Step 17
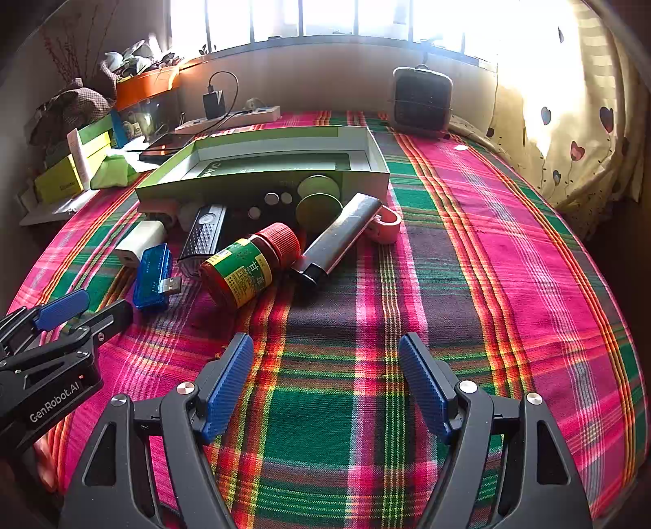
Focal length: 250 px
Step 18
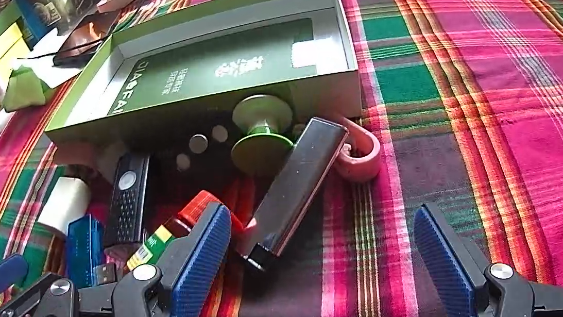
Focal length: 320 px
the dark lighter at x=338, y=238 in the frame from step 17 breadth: 2.0 cm.
